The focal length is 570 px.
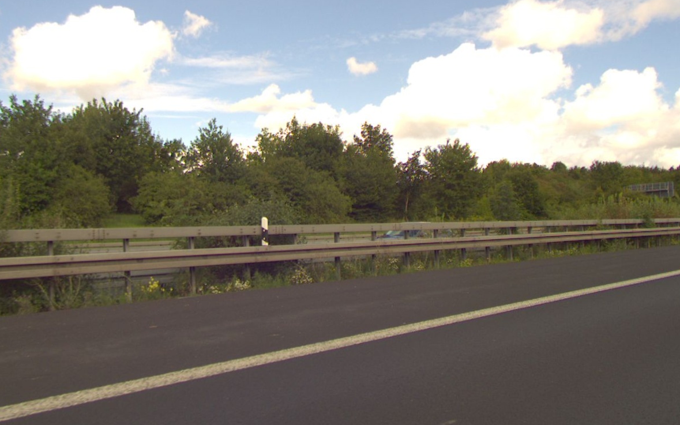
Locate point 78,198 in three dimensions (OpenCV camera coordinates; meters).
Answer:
(-14.59, -0.75, 30.38)

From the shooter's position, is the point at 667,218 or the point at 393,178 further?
the point at 393,178

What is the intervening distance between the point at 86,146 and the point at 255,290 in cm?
3256

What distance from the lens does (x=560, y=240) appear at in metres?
22.2

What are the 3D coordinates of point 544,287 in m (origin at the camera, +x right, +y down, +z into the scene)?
(3.66, 1.30, 11.11)

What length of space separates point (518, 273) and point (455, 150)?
145 feet

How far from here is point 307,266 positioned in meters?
14.0

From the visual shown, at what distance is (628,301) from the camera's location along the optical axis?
9929mm

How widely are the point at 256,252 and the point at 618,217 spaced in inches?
733

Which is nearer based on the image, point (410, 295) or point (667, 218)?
point (410, 295)

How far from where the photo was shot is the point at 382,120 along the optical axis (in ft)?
171

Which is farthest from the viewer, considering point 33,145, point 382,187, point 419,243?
point 382,187

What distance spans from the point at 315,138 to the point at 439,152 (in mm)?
14374

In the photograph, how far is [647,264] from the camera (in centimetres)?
1612

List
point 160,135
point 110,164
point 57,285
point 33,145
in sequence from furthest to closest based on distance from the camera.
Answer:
point 160,135
point 110,164
point 33,145
point 57,285

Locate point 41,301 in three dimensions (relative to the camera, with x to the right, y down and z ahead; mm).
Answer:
(-4734, 1381, 8563)

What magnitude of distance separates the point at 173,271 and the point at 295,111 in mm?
37347

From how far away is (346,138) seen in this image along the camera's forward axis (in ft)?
163

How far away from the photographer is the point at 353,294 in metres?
9.65

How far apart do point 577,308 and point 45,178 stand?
28.0 m

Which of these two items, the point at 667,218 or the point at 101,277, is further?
the point at 667,218

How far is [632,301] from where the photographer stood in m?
9.69

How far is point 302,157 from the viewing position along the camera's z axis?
45.2 metres
